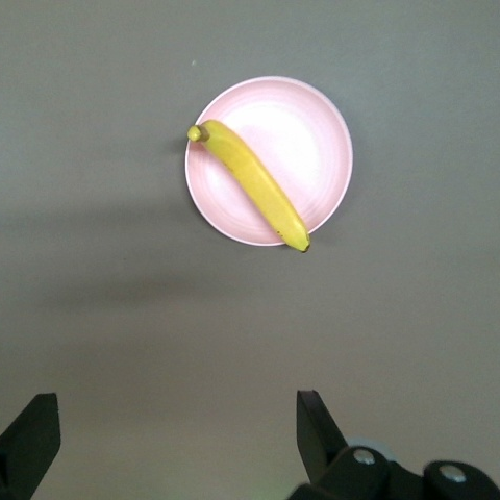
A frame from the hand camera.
the banana at (x=219, y=140) distance (gripper tips): 0.344 metres.
Aim at the pink plate at (x=293, y=127) image vertical direction: Up.
side offset the pink plate at (x=293, y=127): Right: 0.121 metres.
